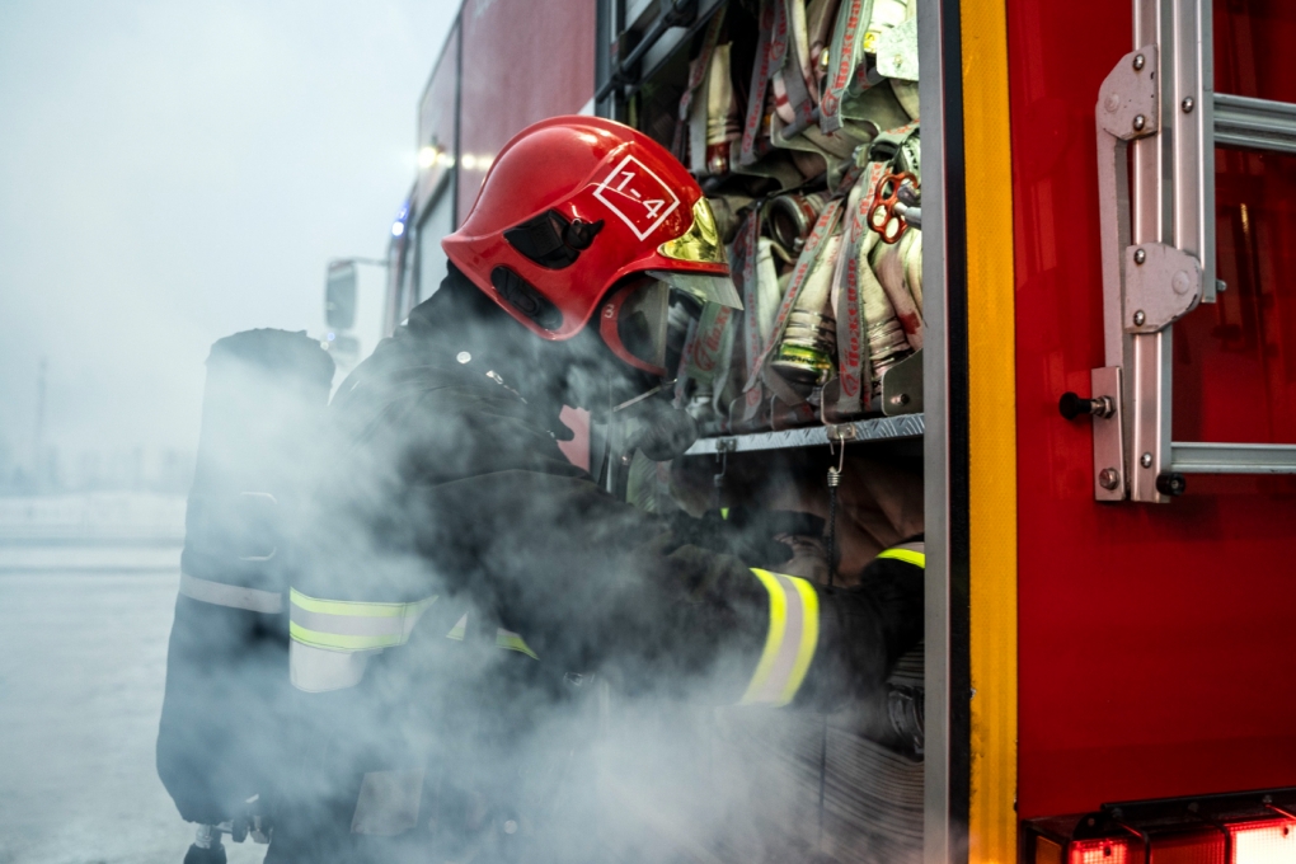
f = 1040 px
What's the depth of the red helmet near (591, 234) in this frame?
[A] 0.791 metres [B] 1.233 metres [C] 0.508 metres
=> B
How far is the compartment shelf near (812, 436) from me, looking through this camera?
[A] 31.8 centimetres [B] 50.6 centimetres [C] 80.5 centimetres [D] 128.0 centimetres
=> D
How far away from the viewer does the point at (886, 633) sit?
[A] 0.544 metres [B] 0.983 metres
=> B
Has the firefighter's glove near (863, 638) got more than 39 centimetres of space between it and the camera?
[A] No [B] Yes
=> B
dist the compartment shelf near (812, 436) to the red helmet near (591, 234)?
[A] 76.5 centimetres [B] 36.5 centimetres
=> B
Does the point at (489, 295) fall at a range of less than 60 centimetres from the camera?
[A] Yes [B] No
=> B
